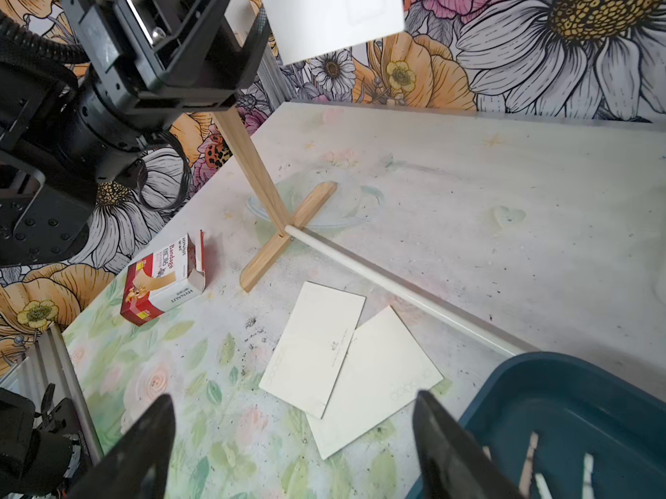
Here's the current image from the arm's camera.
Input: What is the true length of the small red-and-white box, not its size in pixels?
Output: 152 mm
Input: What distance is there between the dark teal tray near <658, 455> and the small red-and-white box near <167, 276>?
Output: 564 mm
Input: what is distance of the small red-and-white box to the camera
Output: 541 mm
